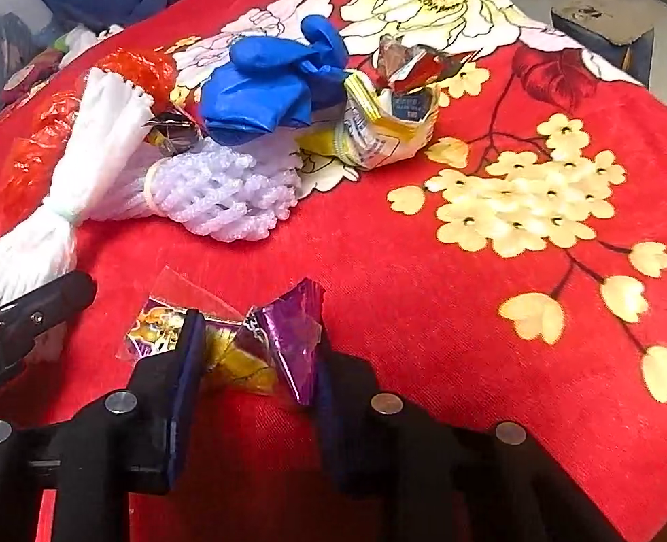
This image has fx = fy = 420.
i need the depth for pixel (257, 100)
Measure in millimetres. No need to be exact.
Maybe 135 mm.

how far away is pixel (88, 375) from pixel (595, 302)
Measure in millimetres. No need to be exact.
About 183 mm.

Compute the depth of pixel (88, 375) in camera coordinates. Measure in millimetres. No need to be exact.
The camera is 142 mm from pixel (88, 375).

